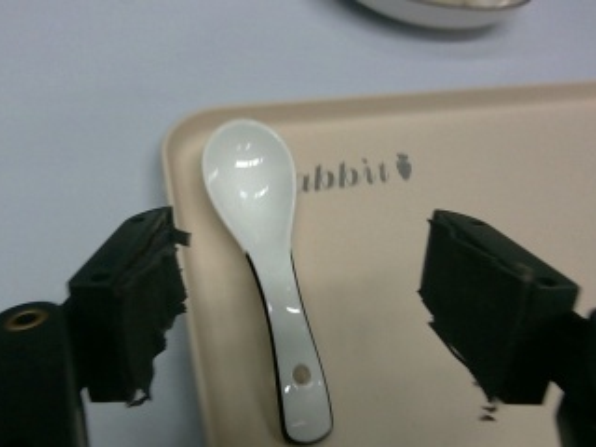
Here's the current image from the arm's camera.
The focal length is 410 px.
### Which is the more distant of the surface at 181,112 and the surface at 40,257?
surface at 181,112

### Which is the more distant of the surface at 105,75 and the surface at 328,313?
surface at 105,75

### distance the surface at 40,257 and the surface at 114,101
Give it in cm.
10.7

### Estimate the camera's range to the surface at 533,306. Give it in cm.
7.2

